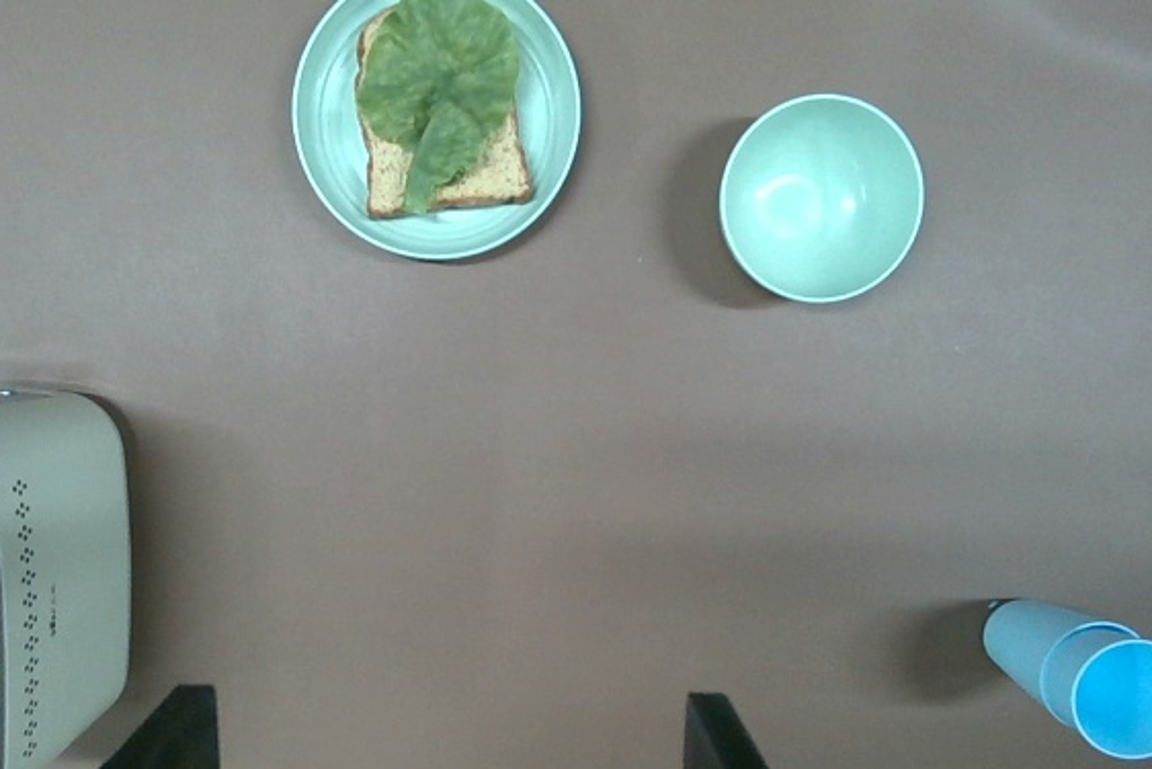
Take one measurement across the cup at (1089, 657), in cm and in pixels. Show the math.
True size ≈ 7.1 cm
Edge pixels: (1051, 712), (1113, 623)
Apparent size = √((1113 − 1051)² + (712 − 623)²) = 108 px
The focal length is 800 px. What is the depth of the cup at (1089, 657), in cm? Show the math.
Distance = focal length × true size ÷ apparent size = 800 × 7.1 ÷ 108 = 52.6 cm
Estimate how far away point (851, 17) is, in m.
0.560
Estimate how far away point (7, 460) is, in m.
0.444
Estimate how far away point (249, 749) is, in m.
0.623
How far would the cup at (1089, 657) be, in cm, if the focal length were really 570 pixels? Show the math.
Distance = focal length × true size ÷ apparent size = 570 × 7.1 ÷ 108 = 37.5 cm
